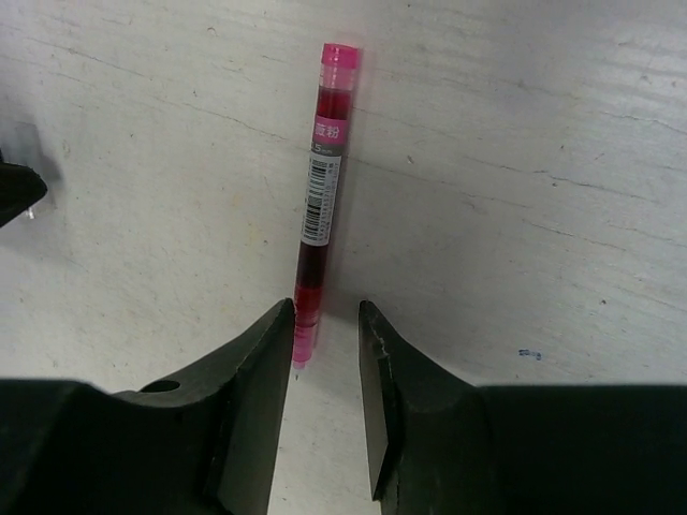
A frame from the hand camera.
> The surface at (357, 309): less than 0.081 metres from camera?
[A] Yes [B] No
[B] No
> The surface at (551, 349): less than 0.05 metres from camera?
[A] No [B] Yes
[A] No
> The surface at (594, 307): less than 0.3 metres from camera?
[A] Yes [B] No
[A] Yes
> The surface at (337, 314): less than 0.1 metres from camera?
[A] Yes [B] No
[B] No
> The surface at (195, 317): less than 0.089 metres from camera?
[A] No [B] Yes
[A] No
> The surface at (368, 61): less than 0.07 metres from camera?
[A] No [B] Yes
[A] No
